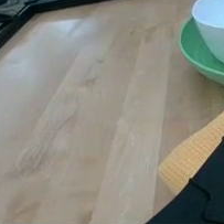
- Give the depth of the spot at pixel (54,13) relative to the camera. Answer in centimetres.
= 74.9
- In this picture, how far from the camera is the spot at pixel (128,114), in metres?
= 0.377
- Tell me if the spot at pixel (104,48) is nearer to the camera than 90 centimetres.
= yes
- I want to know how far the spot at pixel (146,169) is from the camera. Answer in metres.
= 0.301
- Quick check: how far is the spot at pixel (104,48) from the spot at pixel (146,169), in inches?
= 11.0
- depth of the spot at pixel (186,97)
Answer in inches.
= 14.5
